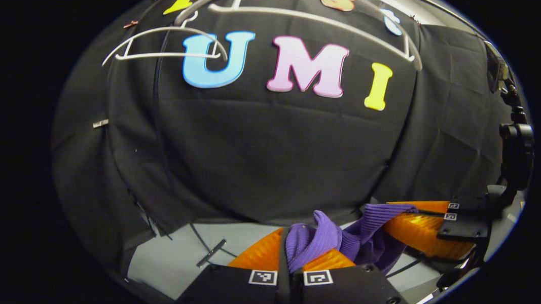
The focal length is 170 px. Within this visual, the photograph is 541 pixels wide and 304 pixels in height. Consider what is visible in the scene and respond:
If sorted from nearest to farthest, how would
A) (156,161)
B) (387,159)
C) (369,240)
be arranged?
1. (369,240)
2. (156,161)
3. (387,159)

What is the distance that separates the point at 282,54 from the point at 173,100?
0.530m

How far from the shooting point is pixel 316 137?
2.415ft

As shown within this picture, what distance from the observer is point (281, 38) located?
54.7 cm

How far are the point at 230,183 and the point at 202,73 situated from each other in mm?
621

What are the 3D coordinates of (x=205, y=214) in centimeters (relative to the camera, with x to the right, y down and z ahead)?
(-44.5, 46.1, 94.1)

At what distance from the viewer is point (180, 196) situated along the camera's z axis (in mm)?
853

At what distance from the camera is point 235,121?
2.212ft

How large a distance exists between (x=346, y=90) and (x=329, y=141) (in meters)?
0.296

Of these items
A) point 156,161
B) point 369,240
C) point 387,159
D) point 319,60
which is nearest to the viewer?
point 369,240

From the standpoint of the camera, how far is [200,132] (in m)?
0.687

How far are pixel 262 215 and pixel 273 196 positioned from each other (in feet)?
0.645

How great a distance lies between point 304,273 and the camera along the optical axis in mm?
64

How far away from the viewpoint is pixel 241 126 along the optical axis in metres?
0.687

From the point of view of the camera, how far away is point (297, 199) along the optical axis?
92.2cm

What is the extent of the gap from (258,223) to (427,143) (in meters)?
1.277

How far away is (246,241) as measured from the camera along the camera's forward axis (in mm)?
870

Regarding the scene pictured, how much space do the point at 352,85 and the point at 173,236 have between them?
61.46 inches

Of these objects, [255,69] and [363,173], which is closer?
[255,69]

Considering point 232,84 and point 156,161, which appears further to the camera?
point 156,161

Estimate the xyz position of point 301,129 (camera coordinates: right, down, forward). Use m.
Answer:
(0.140, -0.114, 0.714)

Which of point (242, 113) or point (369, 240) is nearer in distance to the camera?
point (369, 240)

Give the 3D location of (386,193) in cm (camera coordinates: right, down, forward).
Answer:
(82.8, 34.5, 92.2)
